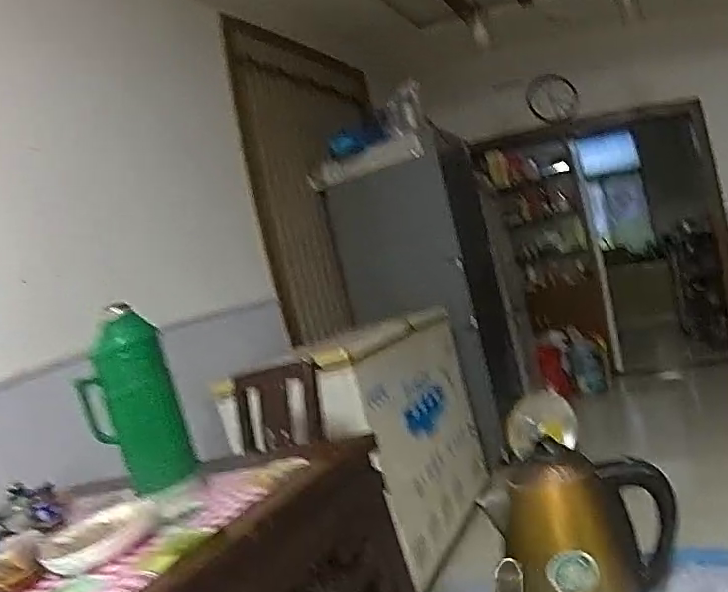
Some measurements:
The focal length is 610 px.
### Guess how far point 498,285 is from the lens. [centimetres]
351.5 cm

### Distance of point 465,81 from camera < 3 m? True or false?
false

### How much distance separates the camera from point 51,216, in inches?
69.1 in

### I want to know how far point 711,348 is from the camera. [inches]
169.0 in

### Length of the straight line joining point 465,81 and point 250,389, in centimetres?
371.8 cm

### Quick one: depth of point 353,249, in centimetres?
322.7 cm

